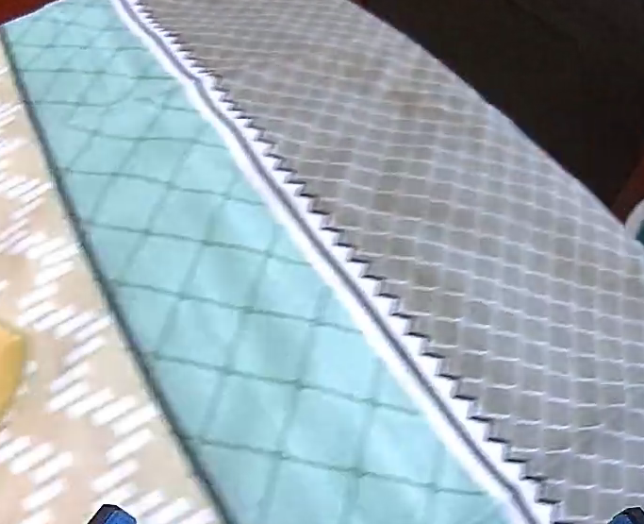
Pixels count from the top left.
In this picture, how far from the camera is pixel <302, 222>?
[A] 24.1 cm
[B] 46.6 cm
A
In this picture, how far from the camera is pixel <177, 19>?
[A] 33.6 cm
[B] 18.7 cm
A
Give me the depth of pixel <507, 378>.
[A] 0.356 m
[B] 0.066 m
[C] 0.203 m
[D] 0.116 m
C
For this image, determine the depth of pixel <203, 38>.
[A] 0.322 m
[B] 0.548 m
A
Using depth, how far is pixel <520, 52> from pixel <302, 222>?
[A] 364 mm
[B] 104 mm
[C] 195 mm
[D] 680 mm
D
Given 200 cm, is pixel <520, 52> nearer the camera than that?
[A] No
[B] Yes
B
